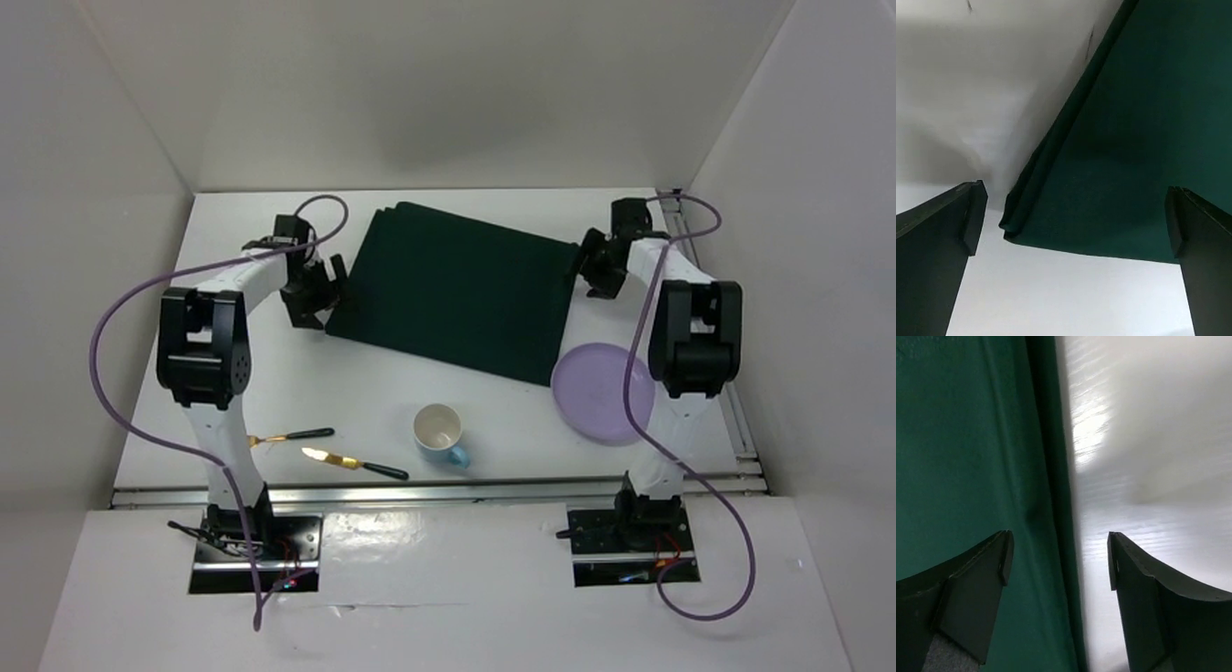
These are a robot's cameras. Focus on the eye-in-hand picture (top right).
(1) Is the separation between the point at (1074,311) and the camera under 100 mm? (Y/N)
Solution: N
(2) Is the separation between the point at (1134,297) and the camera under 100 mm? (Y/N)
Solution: N
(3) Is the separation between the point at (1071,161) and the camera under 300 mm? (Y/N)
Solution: Y
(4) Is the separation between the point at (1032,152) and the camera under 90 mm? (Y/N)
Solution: N
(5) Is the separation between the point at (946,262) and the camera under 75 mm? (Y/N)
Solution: N
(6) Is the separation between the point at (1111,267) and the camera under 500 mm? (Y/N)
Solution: Y
